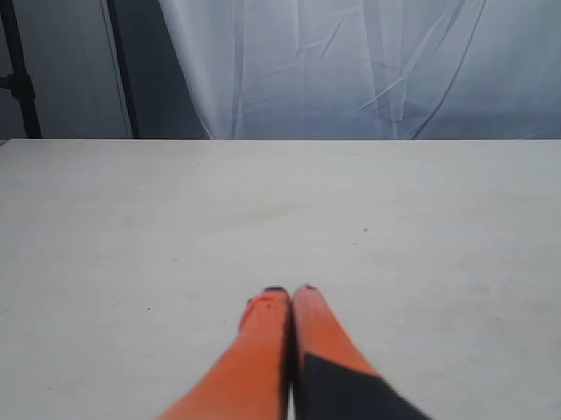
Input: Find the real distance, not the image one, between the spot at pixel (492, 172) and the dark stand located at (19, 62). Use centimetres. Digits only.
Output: 67.6
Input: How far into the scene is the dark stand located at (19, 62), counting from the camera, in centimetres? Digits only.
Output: 71.0
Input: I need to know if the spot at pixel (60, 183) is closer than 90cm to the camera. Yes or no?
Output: Yes
